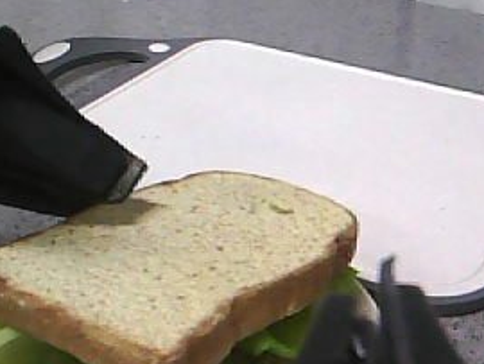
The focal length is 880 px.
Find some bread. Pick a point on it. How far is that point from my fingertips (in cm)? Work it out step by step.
Where the fingertips would meet: at (379, 359), depth ~ 11.7 cm
Bread: at (144, 286), depth ~ 32.9 cm
Forward = object depth - fingertip depth = 32.9 - 11.7 = 21.2 cm
Right of the fingertips ~ -8.2 cm
Down from the fingertips ~ 3.1 cm
Straight-line distance = sqrt(forward**2 + right**2 + down**2) = sqrt(21.2**2 + (-8.2)**2 + 3.1**2) = 22.9 cm
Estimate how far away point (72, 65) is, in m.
0.636
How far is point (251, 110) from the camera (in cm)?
59.9
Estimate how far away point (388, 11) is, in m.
0.803
